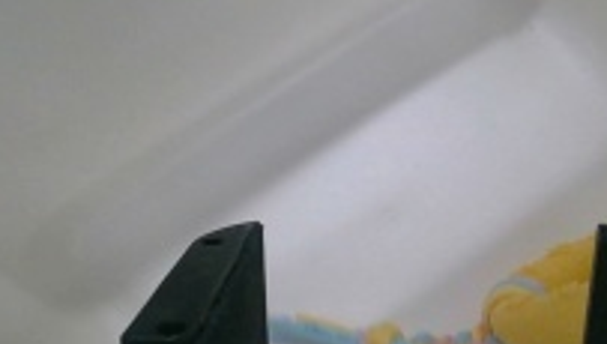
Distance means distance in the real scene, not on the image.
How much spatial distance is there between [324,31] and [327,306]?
0.384 ft

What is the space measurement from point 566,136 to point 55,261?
0.217 m

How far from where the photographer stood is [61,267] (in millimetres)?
249

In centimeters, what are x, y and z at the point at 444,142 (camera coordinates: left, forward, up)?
(-6.2, 28.2, 1.3)

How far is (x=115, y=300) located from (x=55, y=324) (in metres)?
0.023

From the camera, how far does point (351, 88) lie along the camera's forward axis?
0.288m

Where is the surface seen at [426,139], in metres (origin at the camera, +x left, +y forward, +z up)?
(-0.054, 0.282, 0.014)

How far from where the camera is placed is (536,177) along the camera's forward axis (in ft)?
0.901

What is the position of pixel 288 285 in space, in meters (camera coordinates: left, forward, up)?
(0.006, 0.261, -0.046)

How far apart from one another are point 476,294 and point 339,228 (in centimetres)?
6.3

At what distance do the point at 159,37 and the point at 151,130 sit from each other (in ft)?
0.137

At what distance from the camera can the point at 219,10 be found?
0.245 meters

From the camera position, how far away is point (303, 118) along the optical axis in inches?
11.13

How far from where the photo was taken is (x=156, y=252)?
262 millimetres

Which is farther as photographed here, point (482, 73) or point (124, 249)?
point (482, 73)

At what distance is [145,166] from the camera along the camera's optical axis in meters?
0.265

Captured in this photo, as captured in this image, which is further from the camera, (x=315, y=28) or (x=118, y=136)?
(x=315, y=28)

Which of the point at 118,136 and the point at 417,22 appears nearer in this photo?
the point at 118,136

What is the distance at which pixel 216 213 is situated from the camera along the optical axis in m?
0.268

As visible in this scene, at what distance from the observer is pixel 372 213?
271 millimetres

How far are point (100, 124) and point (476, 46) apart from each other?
166 mm
